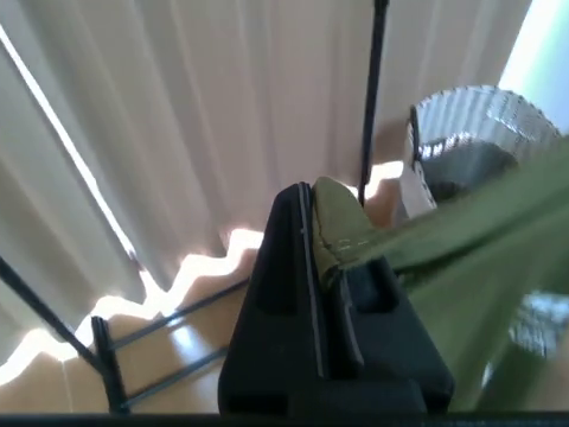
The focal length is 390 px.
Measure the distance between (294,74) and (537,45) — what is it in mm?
905

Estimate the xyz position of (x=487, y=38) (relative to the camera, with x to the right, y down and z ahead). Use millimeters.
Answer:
(625, -540, 1197)

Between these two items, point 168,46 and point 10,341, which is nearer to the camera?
point 168,46

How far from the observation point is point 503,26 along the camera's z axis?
1.199 m

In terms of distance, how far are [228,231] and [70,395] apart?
0.568m

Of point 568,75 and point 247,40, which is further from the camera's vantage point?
point 568,75

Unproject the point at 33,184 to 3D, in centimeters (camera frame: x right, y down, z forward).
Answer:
(-50.2, -5.8, 76.8)

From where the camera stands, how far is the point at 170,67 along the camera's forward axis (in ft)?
2.423

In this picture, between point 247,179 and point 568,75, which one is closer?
point 247,179

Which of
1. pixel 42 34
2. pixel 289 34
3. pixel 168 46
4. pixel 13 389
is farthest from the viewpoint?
pixel 13 389

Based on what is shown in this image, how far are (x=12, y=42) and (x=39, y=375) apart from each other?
2.704 ft

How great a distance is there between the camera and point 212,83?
81.3 centimetres

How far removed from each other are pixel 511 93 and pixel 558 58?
1.500 feet

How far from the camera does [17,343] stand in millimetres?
1007

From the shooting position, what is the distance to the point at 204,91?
0.819 metres

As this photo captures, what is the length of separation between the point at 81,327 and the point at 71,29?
76.5cm

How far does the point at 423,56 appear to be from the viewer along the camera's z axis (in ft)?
3.594

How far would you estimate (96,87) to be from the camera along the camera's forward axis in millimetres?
702

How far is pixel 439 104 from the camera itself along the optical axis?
3.118 ft

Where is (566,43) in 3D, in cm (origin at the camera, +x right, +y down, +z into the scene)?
(87.3, -52.8, 120.7)

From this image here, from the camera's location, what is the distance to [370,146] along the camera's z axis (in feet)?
2.843

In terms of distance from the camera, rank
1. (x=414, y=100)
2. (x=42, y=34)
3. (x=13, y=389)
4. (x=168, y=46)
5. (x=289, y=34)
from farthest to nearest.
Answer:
(x=414, y=100) > (x=13, y=389) > (x=289, y=34) > (x=168, y=46) > (x=42, y=34)

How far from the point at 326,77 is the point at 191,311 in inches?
28.35
